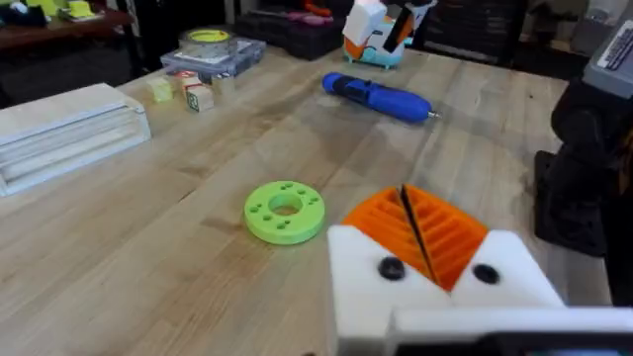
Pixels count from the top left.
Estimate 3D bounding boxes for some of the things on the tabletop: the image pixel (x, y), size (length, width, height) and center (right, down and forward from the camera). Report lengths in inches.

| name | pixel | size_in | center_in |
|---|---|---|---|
| green plastic ring | [286, 213] | [3.3, 3.3, 0.8] | [-1.3, 1.6, 15.6] |

